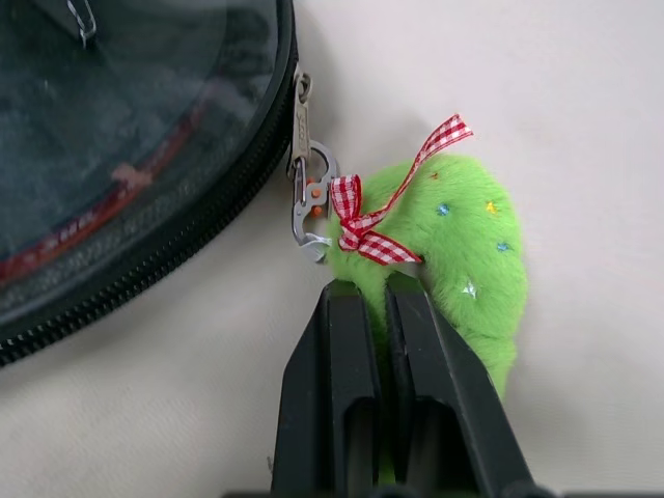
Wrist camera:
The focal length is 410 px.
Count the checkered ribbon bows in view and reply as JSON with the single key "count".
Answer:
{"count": 1}
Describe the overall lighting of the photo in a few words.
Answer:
Soft, fairly even lighting
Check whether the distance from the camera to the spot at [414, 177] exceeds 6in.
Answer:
no
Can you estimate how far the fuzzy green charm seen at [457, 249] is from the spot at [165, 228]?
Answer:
2.6in
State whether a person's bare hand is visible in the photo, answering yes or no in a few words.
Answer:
No, none is visible
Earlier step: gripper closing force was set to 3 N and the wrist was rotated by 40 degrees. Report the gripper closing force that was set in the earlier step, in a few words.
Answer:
3 N
